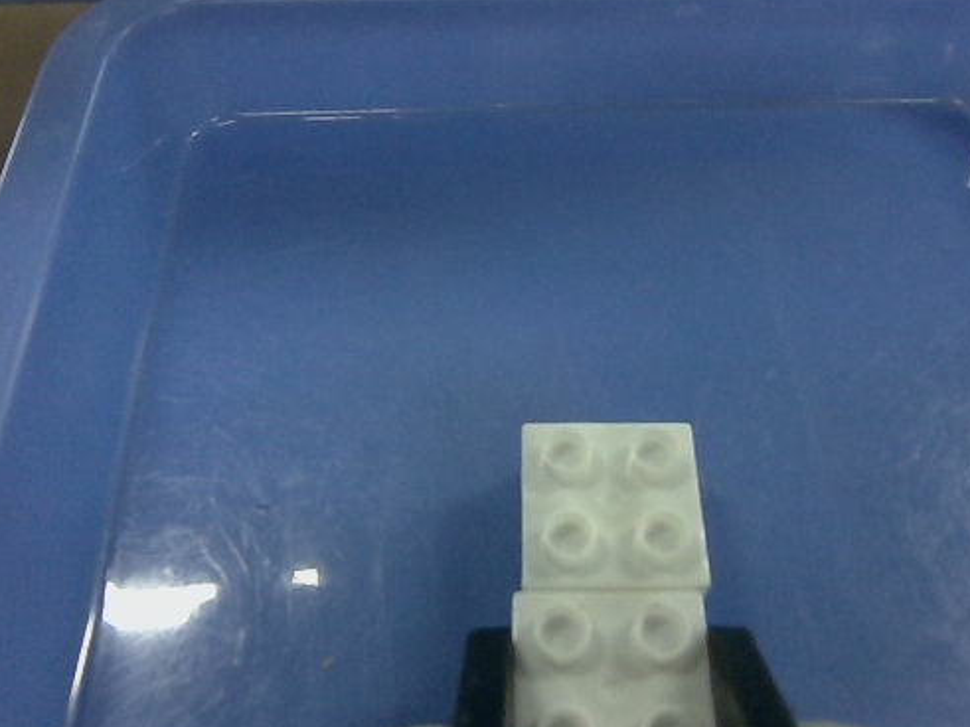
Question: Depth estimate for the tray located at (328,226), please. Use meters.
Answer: approximately 0.224 m

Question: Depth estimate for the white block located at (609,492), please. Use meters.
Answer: approximately 0.163 m

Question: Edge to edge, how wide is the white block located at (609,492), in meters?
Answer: approximately 0.031 m

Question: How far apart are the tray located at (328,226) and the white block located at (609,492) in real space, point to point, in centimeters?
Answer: approximately 10.5 cm

